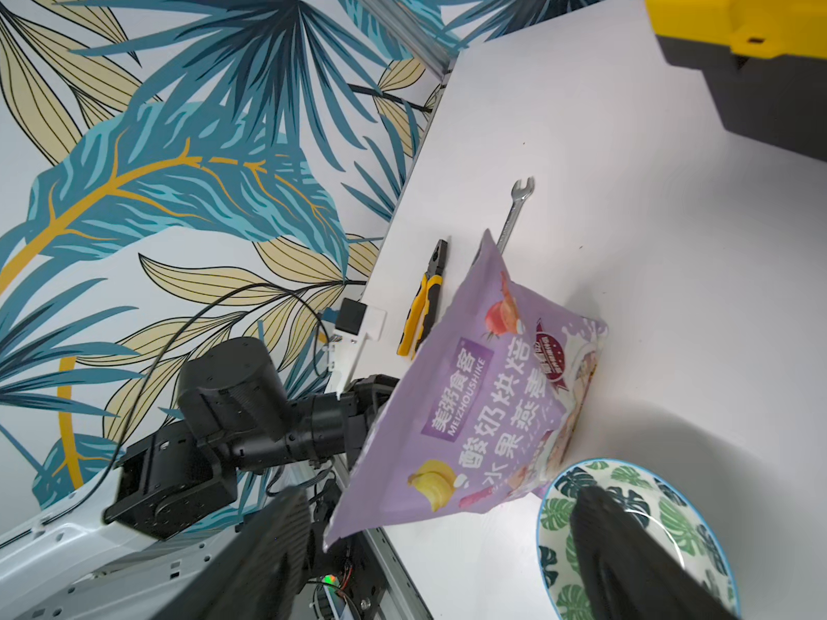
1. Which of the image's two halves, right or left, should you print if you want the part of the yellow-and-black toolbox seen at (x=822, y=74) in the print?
right
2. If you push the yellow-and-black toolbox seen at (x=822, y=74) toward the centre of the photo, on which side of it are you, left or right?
right
